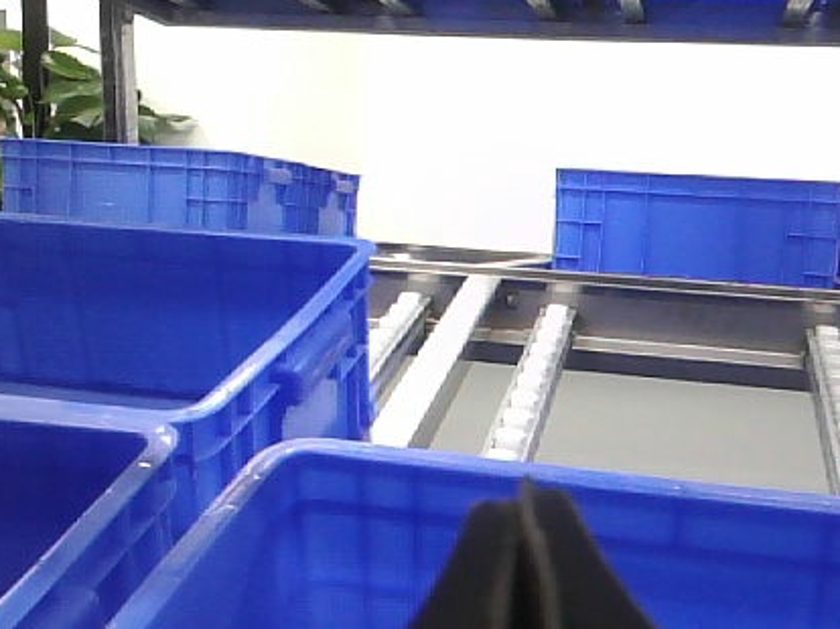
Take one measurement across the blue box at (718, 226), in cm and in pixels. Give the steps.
Real span: about 41.6 cm
Endpoints: (556, 215), (839, 235)
Span in the image = sqrt((839 - 556)^2 + (235 - 215)^2) = 284 px
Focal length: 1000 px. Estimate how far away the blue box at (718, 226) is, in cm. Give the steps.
Depth = focal length * real span / span in the image = 1000 * 41.6 / 284 = 146.5 cm
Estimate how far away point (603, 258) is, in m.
1.511
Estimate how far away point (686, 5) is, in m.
2.048
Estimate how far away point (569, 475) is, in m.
0.495
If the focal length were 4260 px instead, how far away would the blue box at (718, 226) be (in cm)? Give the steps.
Depth = focal length * real span / span in the image = 4260 * 41.6 / 284 = 624.0 cm
